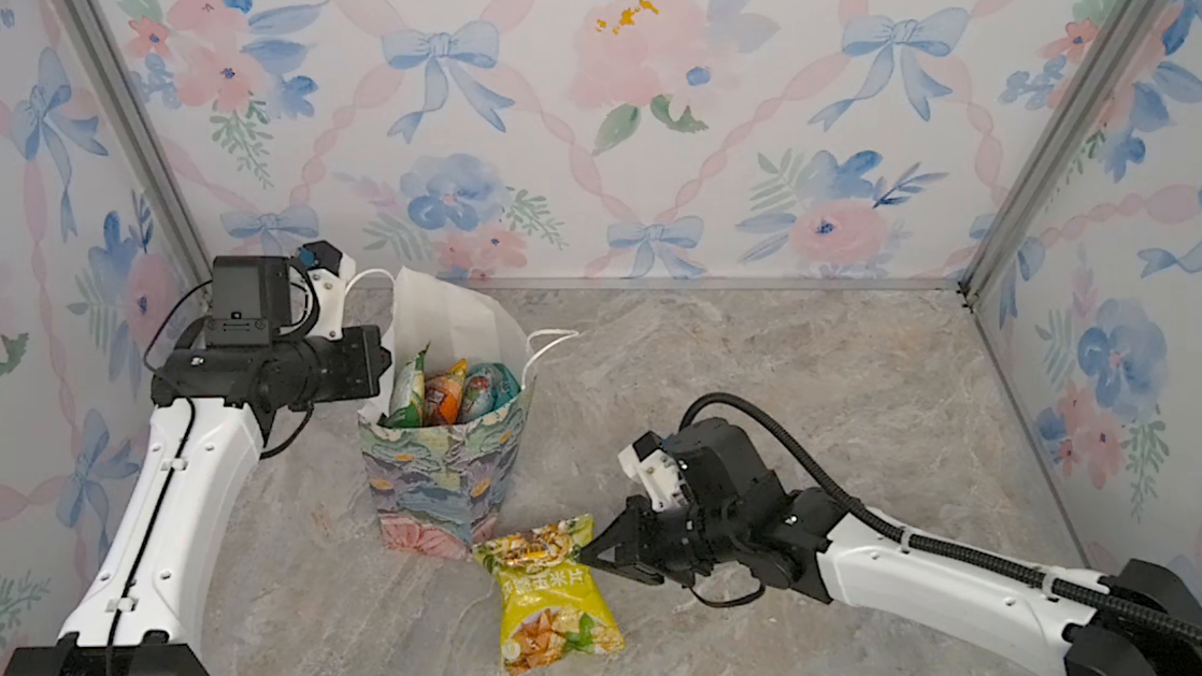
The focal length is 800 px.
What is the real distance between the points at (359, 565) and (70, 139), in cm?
59.7
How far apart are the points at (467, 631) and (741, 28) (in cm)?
77.3
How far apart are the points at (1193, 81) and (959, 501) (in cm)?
52.4
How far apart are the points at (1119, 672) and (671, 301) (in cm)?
83.7
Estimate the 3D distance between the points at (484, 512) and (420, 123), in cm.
52.3
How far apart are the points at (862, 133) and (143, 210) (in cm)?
97.5
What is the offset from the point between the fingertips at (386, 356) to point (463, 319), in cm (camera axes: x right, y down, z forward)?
7.4, -4.1, 5.5
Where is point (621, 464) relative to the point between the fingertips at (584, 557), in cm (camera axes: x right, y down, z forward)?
3.8, -9.5, -0.6
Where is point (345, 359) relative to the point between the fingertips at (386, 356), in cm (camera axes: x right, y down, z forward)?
-1.7, 0.4, -10.2
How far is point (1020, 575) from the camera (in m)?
0.498
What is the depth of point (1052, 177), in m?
1.075
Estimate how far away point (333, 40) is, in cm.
97.2
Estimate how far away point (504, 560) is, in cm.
81.7
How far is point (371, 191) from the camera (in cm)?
114.2
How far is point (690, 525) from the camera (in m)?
0.720
